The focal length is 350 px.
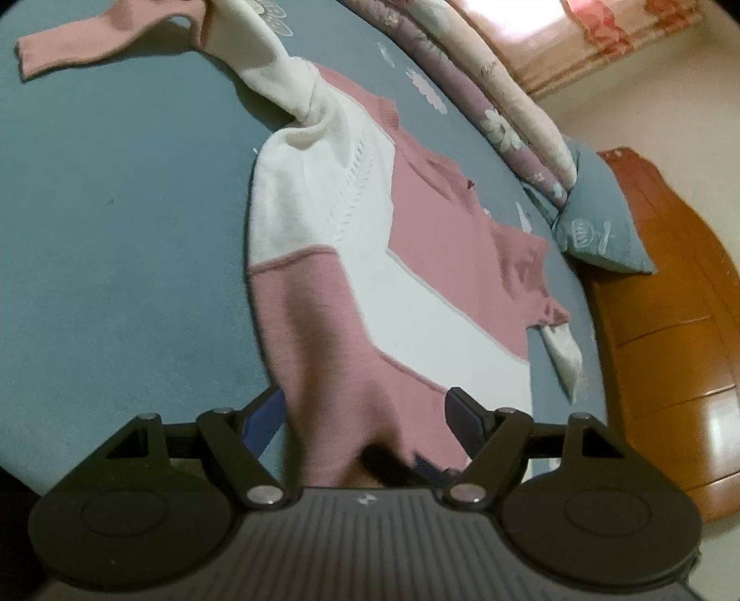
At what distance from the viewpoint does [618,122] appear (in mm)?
1457

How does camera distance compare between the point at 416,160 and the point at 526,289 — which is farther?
the point at 526,289

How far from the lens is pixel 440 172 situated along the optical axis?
0.474 m

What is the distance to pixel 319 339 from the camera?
0.185m

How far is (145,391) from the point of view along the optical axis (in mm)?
135

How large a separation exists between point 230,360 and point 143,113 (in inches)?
7.22

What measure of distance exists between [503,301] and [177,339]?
40.5cm

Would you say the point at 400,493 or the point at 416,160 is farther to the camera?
the point at 416,160

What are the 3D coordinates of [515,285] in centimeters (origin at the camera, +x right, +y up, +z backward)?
(22.5, 3.9, -48.5)

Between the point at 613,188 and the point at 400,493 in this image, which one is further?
the point at 613,188

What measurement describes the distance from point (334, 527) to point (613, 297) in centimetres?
128.8

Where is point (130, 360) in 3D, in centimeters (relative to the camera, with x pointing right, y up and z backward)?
(-11.2, -2.4, -13.4)

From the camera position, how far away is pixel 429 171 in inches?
17.45

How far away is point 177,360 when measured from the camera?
0.498 feet

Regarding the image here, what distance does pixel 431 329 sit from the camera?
301 mm

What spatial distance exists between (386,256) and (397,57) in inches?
26.27

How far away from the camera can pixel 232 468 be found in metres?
0.067

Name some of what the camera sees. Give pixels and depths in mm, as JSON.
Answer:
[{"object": "blue pillow", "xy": [596, 222], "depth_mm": 947}, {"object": "blue bed sheet", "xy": [115, 230], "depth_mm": 145}]
